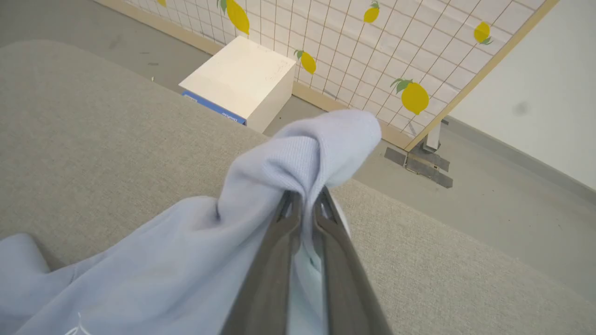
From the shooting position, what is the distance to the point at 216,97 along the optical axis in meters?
0.631

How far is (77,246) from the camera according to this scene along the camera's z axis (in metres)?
0.212

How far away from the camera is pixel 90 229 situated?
222mm

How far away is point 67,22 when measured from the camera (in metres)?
0.919

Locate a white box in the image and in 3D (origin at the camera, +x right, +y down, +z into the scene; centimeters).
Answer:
[242, 79], at (-16.3, -25.5, 67.4)

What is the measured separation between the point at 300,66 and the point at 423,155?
1.738 feet

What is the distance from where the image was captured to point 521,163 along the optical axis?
2.774 ft

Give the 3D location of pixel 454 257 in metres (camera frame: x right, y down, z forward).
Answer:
(0.197, 0.116, 0.282)

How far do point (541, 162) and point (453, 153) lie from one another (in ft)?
1.053

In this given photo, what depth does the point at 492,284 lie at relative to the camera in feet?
0.893

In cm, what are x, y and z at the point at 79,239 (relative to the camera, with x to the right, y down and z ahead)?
(-21.3, 7.2, 21.5)

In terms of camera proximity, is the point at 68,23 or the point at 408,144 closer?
the point at 408,144

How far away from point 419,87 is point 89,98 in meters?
0.708

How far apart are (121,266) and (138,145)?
0.153 m

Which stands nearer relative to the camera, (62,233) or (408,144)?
(62,233)

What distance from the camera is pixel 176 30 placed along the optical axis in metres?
0.884

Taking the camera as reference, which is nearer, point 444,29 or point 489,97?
point 444,29

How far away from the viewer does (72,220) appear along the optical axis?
22.3 centimetres
